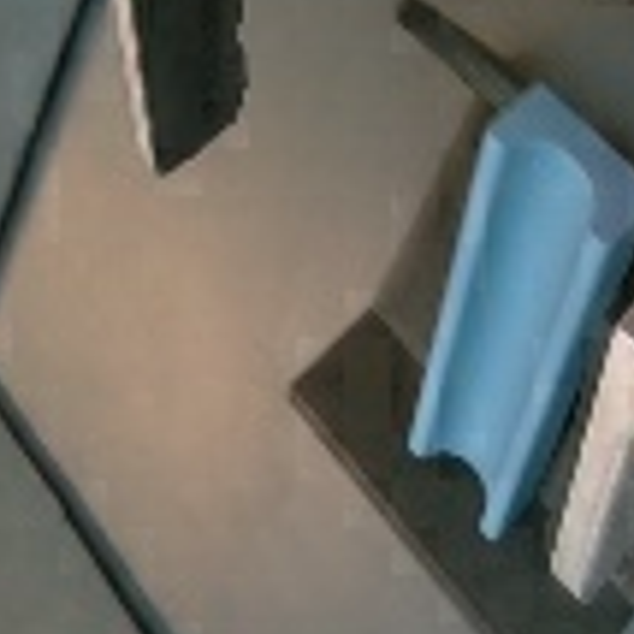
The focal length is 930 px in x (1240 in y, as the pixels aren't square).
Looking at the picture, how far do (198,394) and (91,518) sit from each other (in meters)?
0.076

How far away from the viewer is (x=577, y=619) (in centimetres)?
28.0

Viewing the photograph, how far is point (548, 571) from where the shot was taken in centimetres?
28.8

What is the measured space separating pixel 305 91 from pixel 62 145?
126mm

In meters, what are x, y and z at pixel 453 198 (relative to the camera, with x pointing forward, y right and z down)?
(0.317, 0.046, -0.029)

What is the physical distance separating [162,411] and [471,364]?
15.9cm

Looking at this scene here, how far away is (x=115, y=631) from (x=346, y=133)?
0.183m

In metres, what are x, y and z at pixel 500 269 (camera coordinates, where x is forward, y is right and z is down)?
(0.255, 0.050, -0.009)

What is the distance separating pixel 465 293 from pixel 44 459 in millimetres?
244

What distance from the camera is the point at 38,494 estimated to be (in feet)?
1.361

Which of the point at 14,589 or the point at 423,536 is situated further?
the point at 14,589

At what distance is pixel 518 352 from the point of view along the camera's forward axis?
0.265 m

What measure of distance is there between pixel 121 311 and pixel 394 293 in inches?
5.26

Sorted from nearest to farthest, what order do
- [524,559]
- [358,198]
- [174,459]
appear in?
[524,559] < [358,198] < [174,459]

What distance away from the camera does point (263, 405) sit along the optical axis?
14.34 inches

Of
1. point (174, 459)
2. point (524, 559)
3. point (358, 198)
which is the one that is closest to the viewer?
point (524, 559)

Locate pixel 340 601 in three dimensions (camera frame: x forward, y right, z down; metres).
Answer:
(0.345, 0.009, 0.081)

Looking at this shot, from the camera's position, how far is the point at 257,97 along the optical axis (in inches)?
14.40

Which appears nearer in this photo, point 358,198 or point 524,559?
point 524,559

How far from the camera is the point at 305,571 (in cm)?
35.4

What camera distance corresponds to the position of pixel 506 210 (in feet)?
0.796

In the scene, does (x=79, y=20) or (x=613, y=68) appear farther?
(x=79, y=20)

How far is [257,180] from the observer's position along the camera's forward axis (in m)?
0.366
